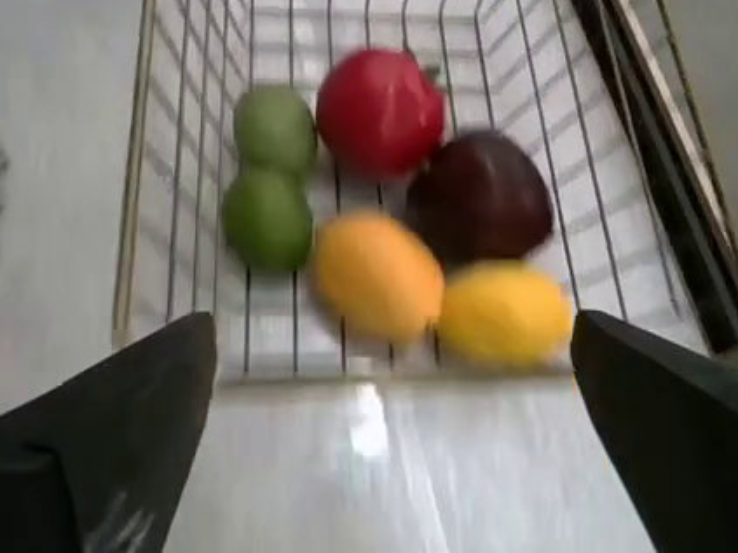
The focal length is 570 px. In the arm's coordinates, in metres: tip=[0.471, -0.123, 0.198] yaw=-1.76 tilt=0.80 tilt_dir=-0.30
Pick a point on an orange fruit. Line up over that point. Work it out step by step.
Orange fruit: pixel (375, 274)
Going straight down, the gripper lands at: (313, 439)
Gap right in the image ~ 0.024 m
Gap up in the image ~ 0.068 m
Image right, in the arm's axes = (cos(yaw), sin(yaw)) = (cos(-1.76), sin(-1.76)) = (-0.188, -0.982)
Image up, in the arm's axes = (-sin(yaw), cos(yaw)) = (0.982, -0.188)
Move = gap right * image right + gap up * image up = 0.024 * (-0.188, -0.982) + 0.068 * (0.982, -0.188) = (0.062, -0.036) m
New position = tip + move = (0.471, -0.123) + (0.062, -0.036) = (0.533, -0.159) m
Distance to move = sqrt(0.062**2 + (-0.036)**2) = 0.072 m
Lined up already (within 0.02 m)? 0.072 >= 0.02, so no
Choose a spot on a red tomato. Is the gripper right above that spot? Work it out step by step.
Red tomato: pixel (381, 109)
Going straight down, the gripper lands at: (313, 439)
Gap right in the image ~ 0.026 m
Gap up in the image ~ 0.148 m
Image right, in the arm's axes = (cos(yaw), sin(yaw)) = (cos(-1.76), sin(-1.76)) = (-0.188, -0.982)
Image up, in the arm's axes = (-sin(yaw), cos(yaw)) = (0.982, -0.188)
Move = gap right * image right + gap up * image up = 0.026 * (-0.188, -0.982) + 0.148 * (0.982, -0.188) = (0.140, -0.053) m
New position = tip + move = (0.471, -0.123) + (0.140, -0.053) = (0.611, -0.176) m
Distance to move = sqrt(0.140**2 + (-0.053)**2) = 0.150 m
Lined up (within 0.02 m)? 0.150 >= 0.02, so no
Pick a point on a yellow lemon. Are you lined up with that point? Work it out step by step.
Yellow lemon: pixel (506, 313)
Going straight down, the gripper lands at: (313, 439)
Gap right in the image ~ 0.086 m
Gap up in the image ~ 0.052 m
Image right, in the arm's axes = (cos(yaw), sin(yaw)) = (cos(-1.76), sin(-1.76)) = (-0.188, -0.982)
Image up, in the arm's axes = (-sin(yaw), cos(yaw)) = (0.982, -0.188)
Move = gap right * image right + gap up * image up = 0.086 * (-0.188, -0.982) + 0.052 * (0.982, -0.188) = (0.035, -0.094) m
New position = tip + move = (0.471, -0.123) + (0.035, -0.094) = (0.506, -0.217) m
Distance to move = sqrt(0.035**2 + (-0.094)**2) = 0.100 m
Lined up (within 0.02 m)? 0.100 >= 0.02, so no
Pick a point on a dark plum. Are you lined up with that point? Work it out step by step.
Dark plum: pixel (482, 196)
Going straight down, the gripper lands at: (313, 439)
Gap right in the image ~ 0.074 m
Gap up in the image ~ 0.106 m
Image right, in the arm's axes = (cos(yaw), sin(yaw)) = (cos(-1.76), sin(-1.76)) = (-0.188, -0.982)
Image up, in the arm's axes = (-sin(yaw), cos(yaw)) = (0.982, -0.188)
Move = gap right * image right + gap up * image up = 0.074 * (-0.188, -0.982) + 0.106 * (0.982, -0.188) = (0.090, -0.093) m
New position = tip + move = (0.471, -0.123) + (0.090, -0.093) = (0.561, -0.216) m
Distance to move = sqrt(0.090**2 + (-0.093)**2) = 0.129 m
Lined up (within 0.02 m)? 0.129 >= 0.02, so no
